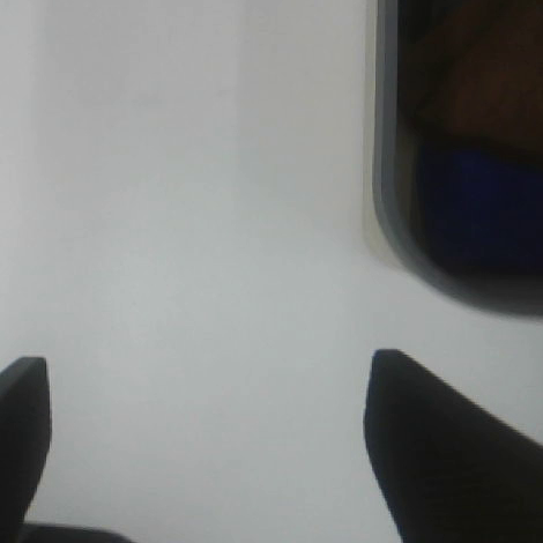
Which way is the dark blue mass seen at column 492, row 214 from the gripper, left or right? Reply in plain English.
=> right
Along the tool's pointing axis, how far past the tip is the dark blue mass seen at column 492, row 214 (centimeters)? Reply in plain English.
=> Approx. 24.6 cm.
